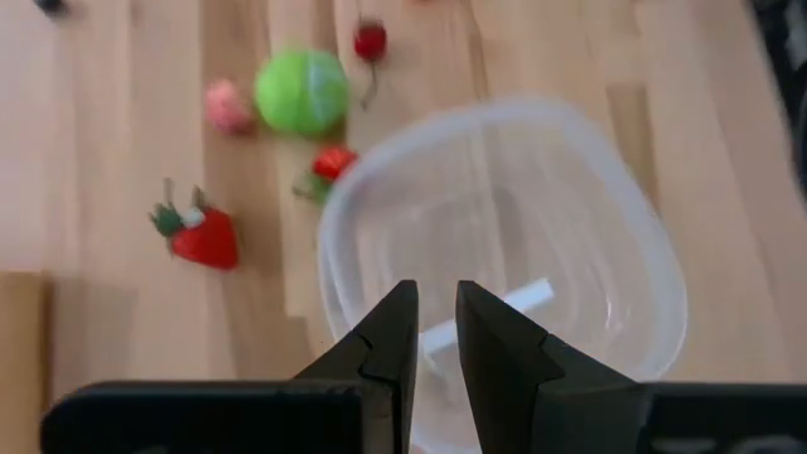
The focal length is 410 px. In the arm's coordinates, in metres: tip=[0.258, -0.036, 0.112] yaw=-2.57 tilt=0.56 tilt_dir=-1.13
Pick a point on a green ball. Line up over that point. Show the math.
Green ball: pixel (300, 81)
Going straight down, the gripper lands at: (406, 309)
Error right in the image ≈ -0.061 m
Error up in the image ≈ 0.122 m
Image right, in the arm's axes = (cos(yaw), sin(yaw)) = (cos(-2.57), sin(-2.57)) = (-0.841, -0.541)
Image up, in the arm's axes = (-sin(yaw), cos(yaw)) = (0.541, -0.841)
Move = error right × image right + error up × image up = -0.061 × (-0.841, -0.541) + 0.122 × (0.541, -0.841) = (0.117, -0.070) m
Goal = tip + move = (0.258, -0.036) + (0.117, -0.070) = (0.375, -0.106) m
Length of the move = √(0.117² + (-0.070)²) = 0.136 m
Already lined up (within 0.02 m)? 0.136 ≥ 0.02, so no
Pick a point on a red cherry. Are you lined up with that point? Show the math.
Red cherry: pixel (371, 33)
Going straight down, the gripper lands at: (406, 309)
Error right in the image ≈ -0.022 m
Error up in the image ≈ 0.170 m
Image right, in the arm's axes = (cos(yaw), sin(yaw)) = (cos(-2.57), sin(-2.57)) = (-0.841, -0.541)
Image up, in the arm's axes = (-sin(yaw), cos(yaw)) = (0.541, -0.841)
Move = error right × image right + error up × image up = -0.022 × (-0.841, -0.541) + 0.170 × (0.541, -0.841) = (0.110, -0.131) m
Goal = tip + move = (0.258, -0.036) + (0.110, -0.131) = (0.368, -0.167) m
Length of the move = √(0.110² + (-0.131)²) = 0.171 m
Lined up (within 0.02 m)? 0.171 ≥ 0.02, so no
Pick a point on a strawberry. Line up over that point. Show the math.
Strawberry: pixel (199, 233)
Going straight down, the gripper lands at: (406, 309)
Error right in the image ≈ -0.111 m
Error up in the image ≈ 0.040 m
Image right, in the arm's axes = (cos(yaw), sin(yaw)) = (cos(-2.57), sin(-2.57)) = (-0.841, -0.541)
Image up, in the arm's axes = (-sin(yaw), cos(yaw)) = (0.541, -0.841)
Move = error right × image right + error up × image up = -0.111 × (-0.841, -0.541) + 0.040 × (0.541, -0.841) = (0.115, 0.026) m
Goal = tip + move = (0.258, -0.036) + (0.115, 0.026) = (0.373, -0.010) m
Length of the move = √(0.115² + 0.026²) = 0.118 m
Already lined up (within 0.02 m)? 0.118 ≥ 0.02, so no
